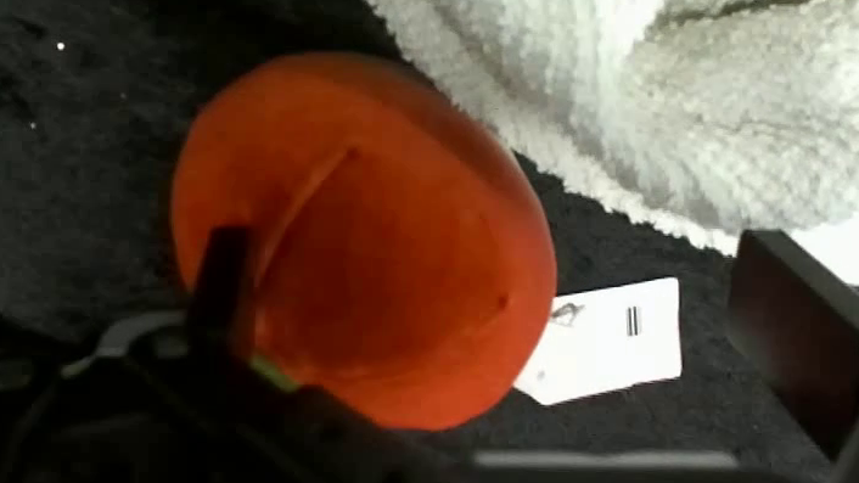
Planning a pinch grasp on the red plush: how wide is it?
80 millimetres.

From where the camera stands, is the white tag or the red plush closer?
The red plush.

